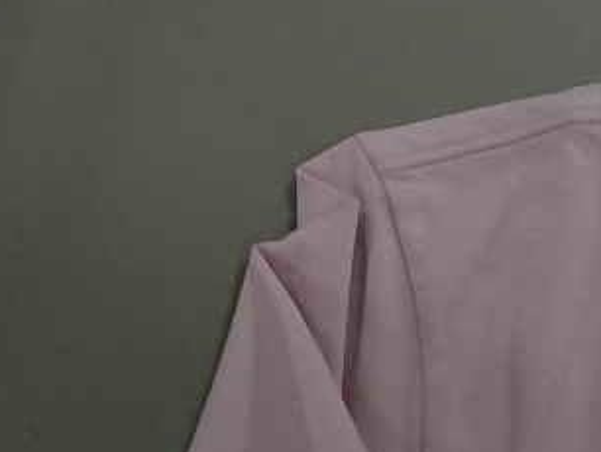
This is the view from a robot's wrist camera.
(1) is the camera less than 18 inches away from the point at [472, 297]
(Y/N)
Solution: Y
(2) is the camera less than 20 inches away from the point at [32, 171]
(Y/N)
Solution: Y
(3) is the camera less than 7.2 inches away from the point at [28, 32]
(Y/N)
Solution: N
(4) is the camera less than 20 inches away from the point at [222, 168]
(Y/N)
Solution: Y
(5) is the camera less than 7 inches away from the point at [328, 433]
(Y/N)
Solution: N
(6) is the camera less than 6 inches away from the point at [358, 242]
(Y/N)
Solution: N
